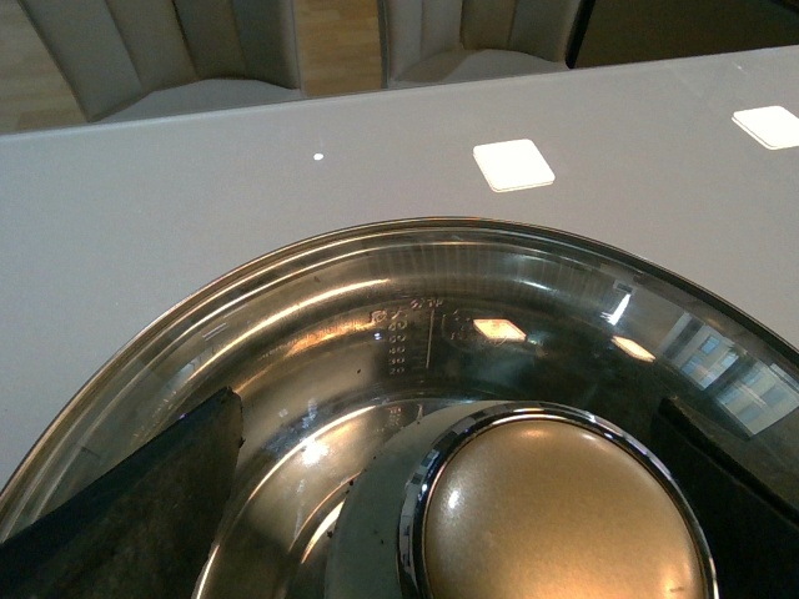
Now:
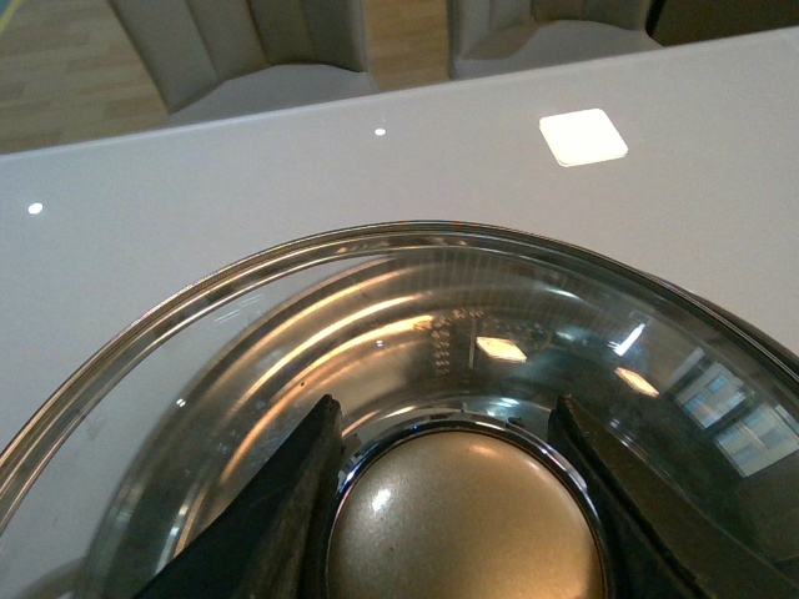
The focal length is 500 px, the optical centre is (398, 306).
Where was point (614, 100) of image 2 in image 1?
[538, 113]
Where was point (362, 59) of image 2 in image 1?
[296, 75]
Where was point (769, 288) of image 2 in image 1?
hidden
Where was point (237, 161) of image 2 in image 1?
[157, 162]
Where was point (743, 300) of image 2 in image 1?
hidden
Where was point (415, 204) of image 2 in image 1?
[344, 207]
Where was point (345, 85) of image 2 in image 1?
[278, 101]
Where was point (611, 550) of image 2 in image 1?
on the gripper
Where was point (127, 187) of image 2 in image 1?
[31, 187]
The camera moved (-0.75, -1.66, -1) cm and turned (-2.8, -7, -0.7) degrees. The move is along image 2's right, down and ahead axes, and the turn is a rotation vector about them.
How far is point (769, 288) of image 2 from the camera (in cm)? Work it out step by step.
Same point in image 1: hidden, so can't triangulate
Depth by eye ≈ 34.6 cm
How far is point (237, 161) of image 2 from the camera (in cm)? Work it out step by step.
Same point in image 1: (157, 162)
Lens distortion: small
Corrected for the turn = (157, 162) rotated by (2.8, 7, 0.7) degrees = (227, 140)
Shift in y = 140 - 161 = -21 px
Pixels from centre = 140 - 306 = -166 px
Depth = (focal length · move down - pixels from centre · move ahead) / shift = (500 · (-1.66) - (-166) · (-1)) / (-21) = (-830 - 166) / (-21) = -996 / (-21) = 47.4 cm
